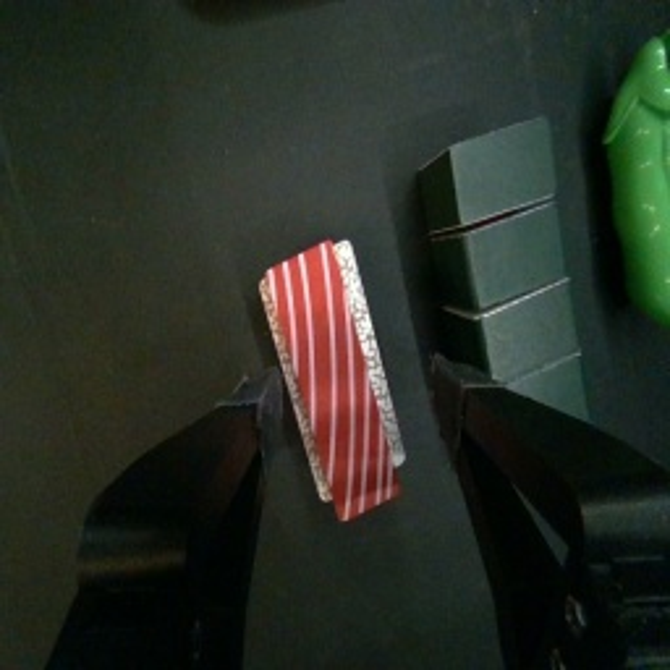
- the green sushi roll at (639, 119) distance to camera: 18 cm
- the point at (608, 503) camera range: 7 cm
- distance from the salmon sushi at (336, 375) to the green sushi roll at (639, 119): 16 cm
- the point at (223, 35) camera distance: 17 cm
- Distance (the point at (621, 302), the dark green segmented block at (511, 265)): 9 cm
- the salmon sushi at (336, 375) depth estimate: 15 cm
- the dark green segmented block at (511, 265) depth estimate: 15 cm
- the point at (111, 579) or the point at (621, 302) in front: The point at (111, 579)
